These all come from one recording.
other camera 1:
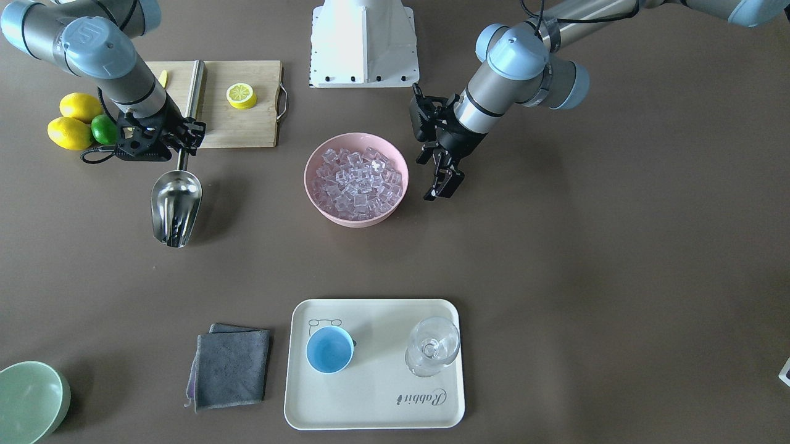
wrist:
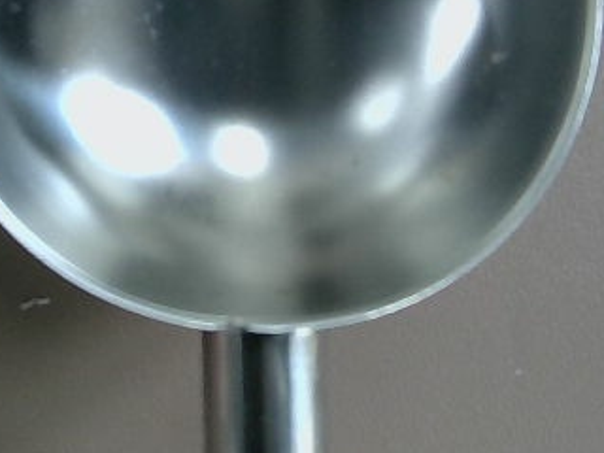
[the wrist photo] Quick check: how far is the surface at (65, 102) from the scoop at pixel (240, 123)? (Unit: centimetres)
roughly 2.8 cm

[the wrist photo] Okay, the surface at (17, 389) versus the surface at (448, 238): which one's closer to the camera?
the surface at (448, 238)

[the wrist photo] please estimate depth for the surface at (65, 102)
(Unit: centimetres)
roughly 12.7 cm

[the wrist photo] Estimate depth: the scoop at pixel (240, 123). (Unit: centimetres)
roughly 13.7 cm

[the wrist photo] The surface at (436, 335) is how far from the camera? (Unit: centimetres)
roughly 18.3 cm

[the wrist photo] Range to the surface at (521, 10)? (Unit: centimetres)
roughly 14.2 cm

